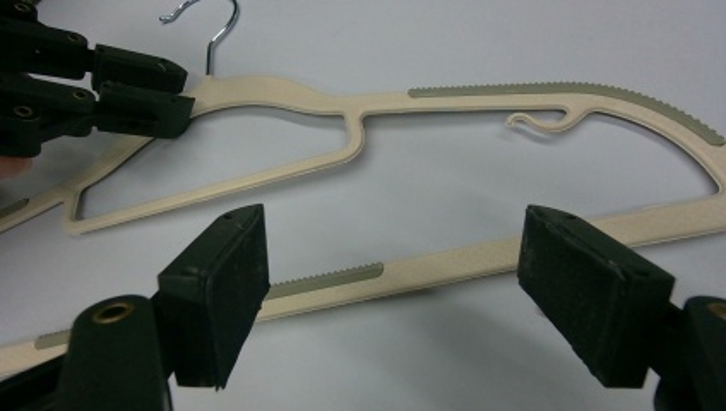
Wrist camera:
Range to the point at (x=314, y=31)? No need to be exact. 0.20 m.
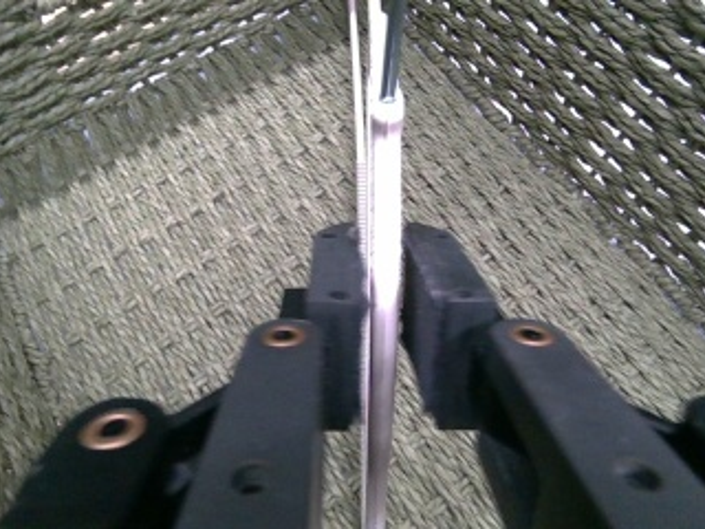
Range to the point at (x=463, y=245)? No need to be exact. 0.22 m.
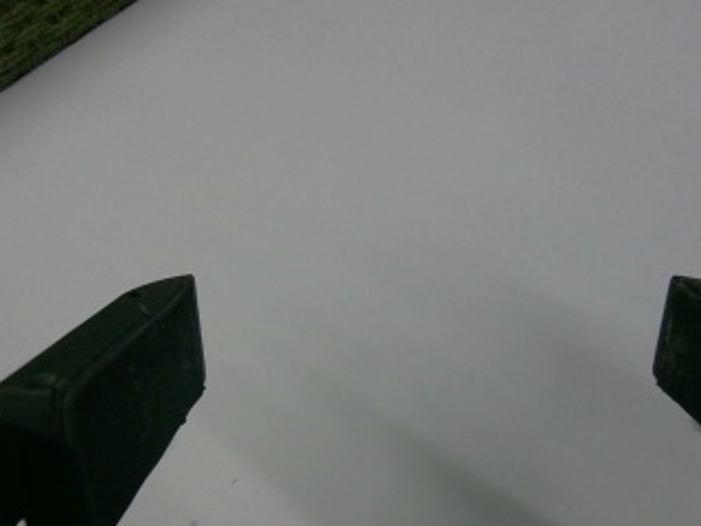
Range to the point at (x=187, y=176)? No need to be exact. 0.26 m.
